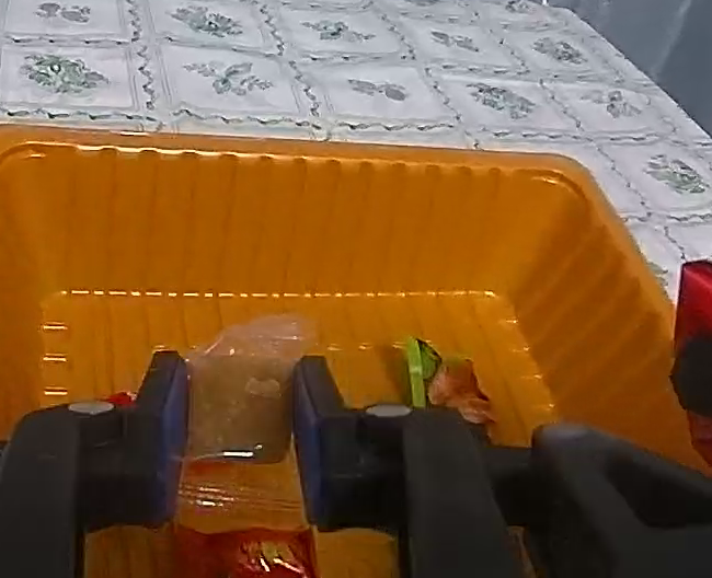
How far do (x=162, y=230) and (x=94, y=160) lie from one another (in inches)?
1.65

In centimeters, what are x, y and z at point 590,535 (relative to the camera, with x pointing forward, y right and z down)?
(7.9, 2.4, 2.6)

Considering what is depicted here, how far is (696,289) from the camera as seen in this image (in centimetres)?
19.9

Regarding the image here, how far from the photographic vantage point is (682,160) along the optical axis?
22.36 inches

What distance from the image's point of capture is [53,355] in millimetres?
301

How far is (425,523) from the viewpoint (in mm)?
80

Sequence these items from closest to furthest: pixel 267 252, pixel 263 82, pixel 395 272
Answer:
pixel 267 252
pixel 395 272
pixel 263 82

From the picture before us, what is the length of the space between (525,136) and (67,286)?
33.1cm

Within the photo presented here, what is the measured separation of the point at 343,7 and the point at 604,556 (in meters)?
0.597

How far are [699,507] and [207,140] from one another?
26.4 cm

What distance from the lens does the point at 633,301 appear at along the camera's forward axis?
1.089 feet

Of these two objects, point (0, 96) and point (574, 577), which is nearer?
point (574, 577)

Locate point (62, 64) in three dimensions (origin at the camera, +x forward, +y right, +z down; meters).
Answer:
(0.456, -0.175, -0.134)

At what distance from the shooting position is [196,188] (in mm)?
316

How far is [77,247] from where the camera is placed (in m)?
0.314

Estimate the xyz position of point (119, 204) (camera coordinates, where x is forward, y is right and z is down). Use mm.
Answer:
(309, -92, -32)

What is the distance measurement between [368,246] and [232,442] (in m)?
0.222

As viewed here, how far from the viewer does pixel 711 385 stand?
188mm

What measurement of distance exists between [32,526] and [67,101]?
39.9 centimetres

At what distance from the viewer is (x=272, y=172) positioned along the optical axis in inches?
12.70

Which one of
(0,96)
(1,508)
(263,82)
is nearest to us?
(1,508)

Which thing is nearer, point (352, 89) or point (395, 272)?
point (395, 272)

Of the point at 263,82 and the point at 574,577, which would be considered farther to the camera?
the point at 263,82
